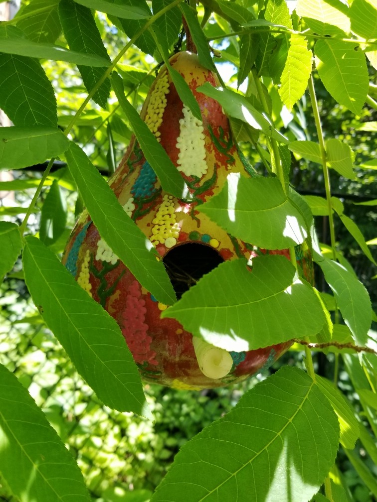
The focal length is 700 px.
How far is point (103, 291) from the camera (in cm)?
45.6
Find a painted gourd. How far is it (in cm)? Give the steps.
Location: (173, 238)
Edges: (171, 386), (181, 52)
Span in pixels = √((181 − 171)² + (386 − 52)²) = 334 px
True span ≈ 22.4 cm
Depth = focal length × true span / span in pixels = 700 × 22.4 / 334 = 46.9 cm
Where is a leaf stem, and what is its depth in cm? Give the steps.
Location: (324, 163)
Edges: (312, 73), (334, 259)
Span in pixels = √((334 − 312)² + (259 − 73)²) = 187 px
True span ≈ 14.0 cm
Depth = focal length × true span / span in pixels = 700 × 14.0 / 187 = 52.4 cm
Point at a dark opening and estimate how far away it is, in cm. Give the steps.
Location: (189, 264)
Edges: (170, 278), (214, 249)
Span in pixels = √((214 − 170)² + (278 − 249)²) = 53 px
True span ≈ 4.1 cm
Depth = focal length × true span / span in pixels = 700 × 4.1 / 53 = 54.2 cm
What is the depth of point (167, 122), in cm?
49.3
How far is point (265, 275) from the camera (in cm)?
36.4
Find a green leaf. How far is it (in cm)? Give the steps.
Location: (83, 330)
Edges: (26, 237), (148, 417)
Span in pixels = √((148 − 26)² + (417 − 237)²) = 217 px
True span ≈ 11.1 cm
Depth = focal length × true span / span in pixels = 700 × 11.1 / 217 = 35.8 cm
